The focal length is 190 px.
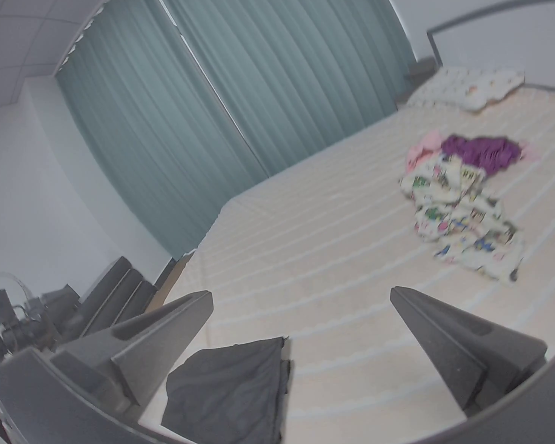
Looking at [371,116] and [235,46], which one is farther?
[371,116]

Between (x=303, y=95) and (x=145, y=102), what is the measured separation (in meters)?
1.467

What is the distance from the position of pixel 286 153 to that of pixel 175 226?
1.520m

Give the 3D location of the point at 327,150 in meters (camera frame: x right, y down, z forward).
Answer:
(0.334, -0.480, 1.231)

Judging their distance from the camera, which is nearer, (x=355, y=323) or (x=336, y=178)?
(x=355, y=323)

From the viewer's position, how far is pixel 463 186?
27.2 cm

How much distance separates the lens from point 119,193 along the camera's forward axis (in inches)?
77.54

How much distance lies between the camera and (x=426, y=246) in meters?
0.345

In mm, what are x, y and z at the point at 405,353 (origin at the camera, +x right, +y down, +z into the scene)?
(188, 210, 237)

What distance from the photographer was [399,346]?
0.250 meters

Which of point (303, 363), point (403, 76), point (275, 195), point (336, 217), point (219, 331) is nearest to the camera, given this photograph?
point (303, 363)

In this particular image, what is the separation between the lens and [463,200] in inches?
11.00

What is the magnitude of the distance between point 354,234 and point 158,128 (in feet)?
6.336

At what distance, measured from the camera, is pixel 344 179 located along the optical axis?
30.51 inches

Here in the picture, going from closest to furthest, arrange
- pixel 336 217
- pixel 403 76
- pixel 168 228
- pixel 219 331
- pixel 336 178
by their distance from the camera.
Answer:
pixel 219 331 < pixel 336 217 < pixel 336 178 < pixel 403 76 < pixel 168 228

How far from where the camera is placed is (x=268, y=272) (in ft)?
1.913

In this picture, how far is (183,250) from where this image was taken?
2.368 metres

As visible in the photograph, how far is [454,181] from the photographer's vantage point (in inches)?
11.56

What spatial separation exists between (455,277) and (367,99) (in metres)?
1.624

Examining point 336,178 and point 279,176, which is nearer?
point 336,178

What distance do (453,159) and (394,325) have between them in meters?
0.388

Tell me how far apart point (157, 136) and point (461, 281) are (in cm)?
221.0

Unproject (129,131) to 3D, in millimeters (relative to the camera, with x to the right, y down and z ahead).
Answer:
(-1514, -852, 1586)
